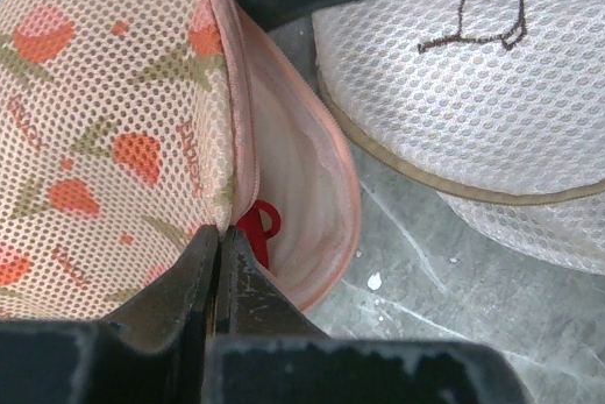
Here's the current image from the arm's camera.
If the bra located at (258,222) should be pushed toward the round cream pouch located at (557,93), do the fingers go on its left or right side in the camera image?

left

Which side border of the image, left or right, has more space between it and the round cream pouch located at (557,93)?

left

